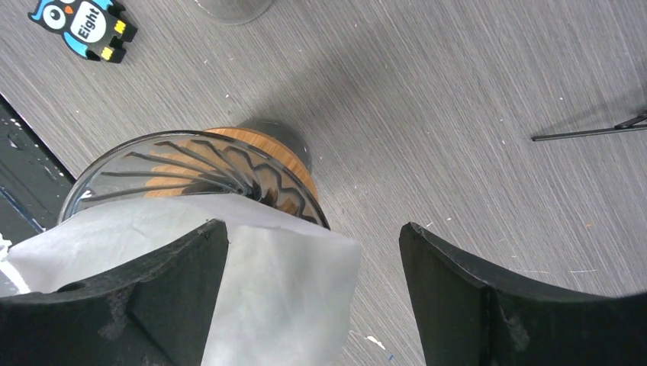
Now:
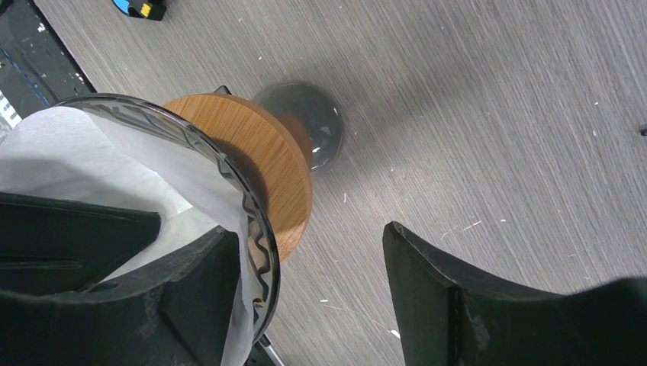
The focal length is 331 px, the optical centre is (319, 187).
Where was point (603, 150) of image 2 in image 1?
[511, 154]
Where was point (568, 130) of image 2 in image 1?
[486, 141]
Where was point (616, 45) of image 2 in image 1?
[507, 78]
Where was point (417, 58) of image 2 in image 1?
[368, 91]
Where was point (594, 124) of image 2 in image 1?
[502, 135]
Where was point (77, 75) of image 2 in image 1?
[13, 120]
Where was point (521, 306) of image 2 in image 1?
on the gripper
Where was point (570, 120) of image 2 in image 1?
[486, 134]
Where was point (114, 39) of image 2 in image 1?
[62, 82]
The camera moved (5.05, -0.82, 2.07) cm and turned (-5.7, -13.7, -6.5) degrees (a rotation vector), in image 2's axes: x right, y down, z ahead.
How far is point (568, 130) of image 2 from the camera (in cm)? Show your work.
Match in image 1: (486, 141)
Lens distortion: small
With the camera's turn undone = (486, 141) rotated by (5.7, 13.7, 6.5) degrees = (613, 124)
Parallax in x = 613 - 568 = 45 px
Pixels from centre = 613 - 319 = 294 px
Depth = (focal length * move right - pixels from centre * move ahead) / parallax = (331 * 5.05 - 294 * 2.07) / 45 = (1671.55 - 608.58) / 45 = 1062.97 / 45 = 23.6 cm
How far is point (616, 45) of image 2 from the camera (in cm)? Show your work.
Match in image 1: (507, 78)
Lens distortion: small
With the camera's turn undone = (507, 78) rotated by (5.7, 13.7, 6.5) degrees = (660, 46)
Parallax in x = 660 - 616 = 44 px
Pixels from centre = 660 - 319 = 341 px
Depth = (focal length * move right - pixels from centre * move ahead) / parallax = (331 * 5.05 - 341 * 2.07) / 44 = (1671.55 - 705.87) / 44 = 965.68 / 44 = 21.9 cm
